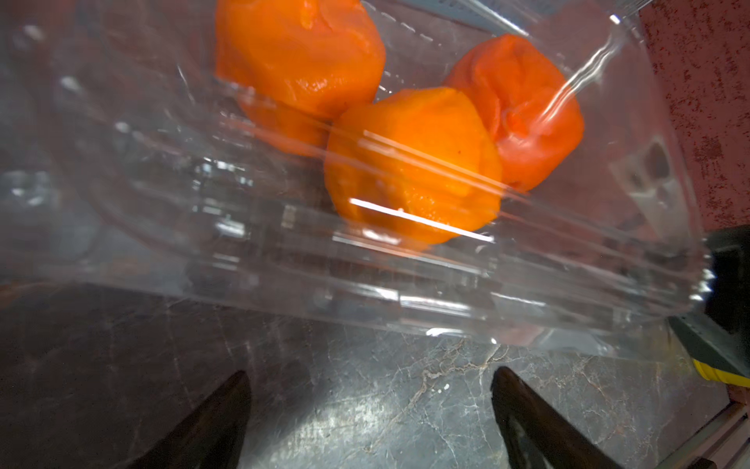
Question: so is the frontmost orange at 300,49 left of the tool tip or what
Reply YES or NO.
Answer: YES.

Question: would 200 mm of forward travel leave the gripper short of the frontmost orange at 300,49
Reply YES or NO.
Answer: NO.

Question: Which way, up or down in the wrist camera picture, should the jaws move so they point straight at the frontmost orange at 300,49? Answer in a sentence.
Answer: To face the frontmost orange at 300,49 head-on, the arm should shift in its camera frame up.

